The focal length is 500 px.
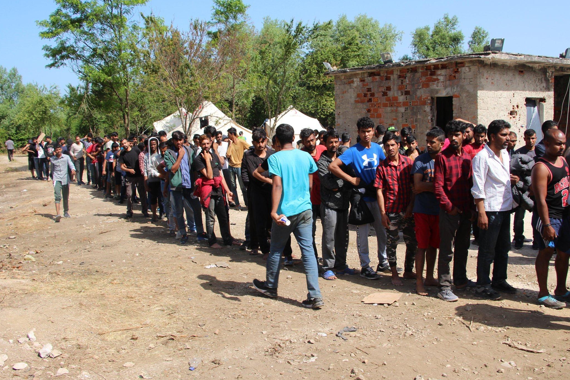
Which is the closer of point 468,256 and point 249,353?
point 249,353

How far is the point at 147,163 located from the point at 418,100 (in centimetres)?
733

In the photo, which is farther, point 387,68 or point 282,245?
point 387,68

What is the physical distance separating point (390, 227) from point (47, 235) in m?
7.36

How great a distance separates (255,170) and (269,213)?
3.84 ft

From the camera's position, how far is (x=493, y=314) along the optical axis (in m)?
5.04

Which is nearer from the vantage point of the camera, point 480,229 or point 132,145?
point 480,229

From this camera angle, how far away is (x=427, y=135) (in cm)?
552

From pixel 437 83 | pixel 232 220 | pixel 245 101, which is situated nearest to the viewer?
pixel 232 220

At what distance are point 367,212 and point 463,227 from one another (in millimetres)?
1220

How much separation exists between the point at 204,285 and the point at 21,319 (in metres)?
2.05

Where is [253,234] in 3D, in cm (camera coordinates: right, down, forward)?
(-49, 69, 772)

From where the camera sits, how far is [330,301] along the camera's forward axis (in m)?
5.62

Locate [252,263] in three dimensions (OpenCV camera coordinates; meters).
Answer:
(-0.48, 1.09, 7.39)

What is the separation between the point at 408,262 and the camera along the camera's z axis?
6321mm

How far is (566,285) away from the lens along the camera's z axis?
5.86 metres

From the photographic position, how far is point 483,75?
39.5 ft

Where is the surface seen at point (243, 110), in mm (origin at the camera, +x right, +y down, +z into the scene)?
(-3275, -6281, 39003)

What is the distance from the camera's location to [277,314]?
209 inches

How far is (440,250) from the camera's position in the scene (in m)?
5.43

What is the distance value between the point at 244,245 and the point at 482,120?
7.29 metres

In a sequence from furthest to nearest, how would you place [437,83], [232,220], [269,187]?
1. [437,83]
2. [232,220]
3. [269,187]

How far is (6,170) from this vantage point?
28994 millimetres
